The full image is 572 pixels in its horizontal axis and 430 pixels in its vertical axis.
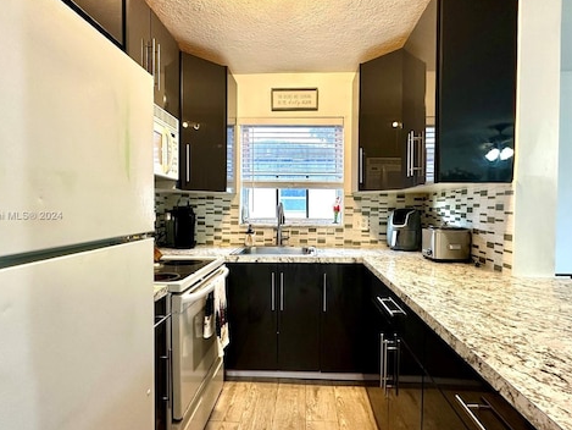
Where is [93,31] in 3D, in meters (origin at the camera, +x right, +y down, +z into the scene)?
(-0.40, -0.38, 0.68)

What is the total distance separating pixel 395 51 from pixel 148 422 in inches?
95.2

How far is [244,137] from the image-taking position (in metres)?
2.89

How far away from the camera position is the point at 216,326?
1828mm

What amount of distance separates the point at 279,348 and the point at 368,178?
4.63 feet

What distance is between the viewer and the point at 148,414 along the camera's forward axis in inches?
36.1

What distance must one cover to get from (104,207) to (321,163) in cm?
231

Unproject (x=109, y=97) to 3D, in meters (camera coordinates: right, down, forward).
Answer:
(-0.39, -0.26, 0.73)

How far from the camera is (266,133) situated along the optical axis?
289 centimetres

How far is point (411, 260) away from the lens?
2.05 meters

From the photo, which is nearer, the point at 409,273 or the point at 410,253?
the point at 409,273

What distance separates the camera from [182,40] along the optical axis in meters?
2.26

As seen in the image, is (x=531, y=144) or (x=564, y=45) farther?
(x=564, y=45)

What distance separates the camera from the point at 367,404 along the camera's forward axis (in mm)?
2017

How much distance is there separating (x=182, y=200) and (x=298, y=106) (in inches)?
52.4

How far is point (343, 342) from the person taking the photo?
7.35 feet

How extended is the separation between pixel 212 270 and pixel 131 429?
112cm

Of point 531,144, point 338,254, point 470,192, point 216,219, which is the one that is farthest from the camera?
point 216,219

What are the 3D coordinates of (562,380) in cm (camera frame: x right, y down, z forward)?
(54, 32, 60)

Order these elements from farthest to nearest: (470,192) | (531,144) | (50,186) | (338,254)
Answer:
(338,254) → (470,192) → (531,144) → (50,186)

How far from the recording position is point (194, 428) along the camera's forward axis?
5.30 feet

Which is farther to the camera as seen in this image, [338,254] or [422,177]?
[338,254]

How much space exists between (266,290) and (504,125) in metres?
1.72
